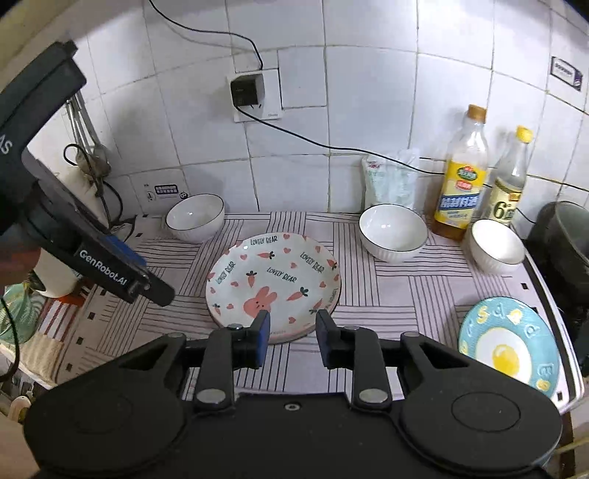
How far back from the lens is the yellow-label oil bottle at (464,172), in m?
roughly 0.377 m
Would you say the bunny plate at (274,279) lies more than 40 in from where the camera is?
no
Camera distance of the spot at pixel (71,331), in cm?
roughly 40.3 cm
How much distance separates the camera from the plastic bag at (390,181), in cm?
roughly 45.5 cm
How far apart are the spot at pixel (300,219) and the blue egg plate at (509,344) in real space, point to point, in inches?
roughly 18.1 in
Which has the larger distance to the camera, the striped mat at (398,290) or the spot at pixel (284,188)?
the spot at pixel (284,188)
